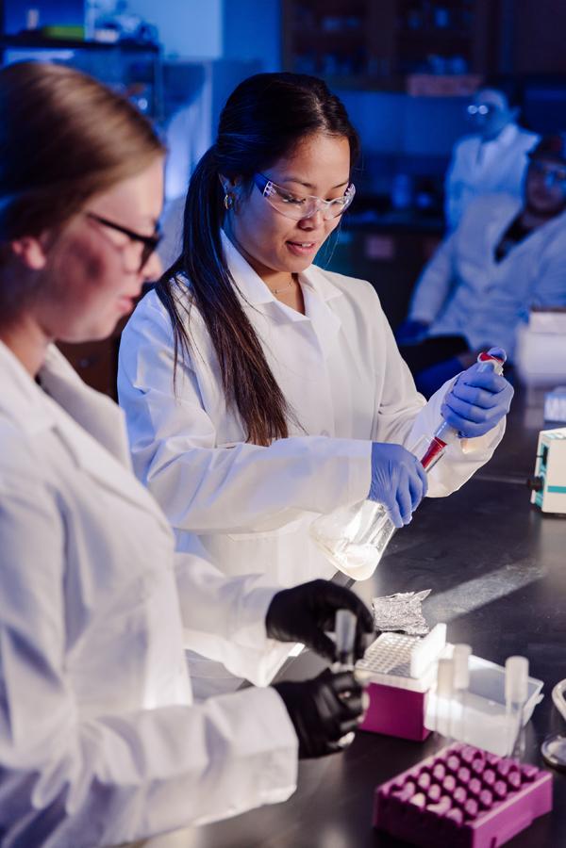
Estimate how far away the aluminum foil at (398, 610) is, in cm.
160.4
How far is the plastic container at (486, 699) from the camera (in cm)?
122.8
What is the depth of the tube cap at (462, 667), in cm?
119.8
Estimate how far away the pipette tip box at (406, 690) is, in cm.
124.9
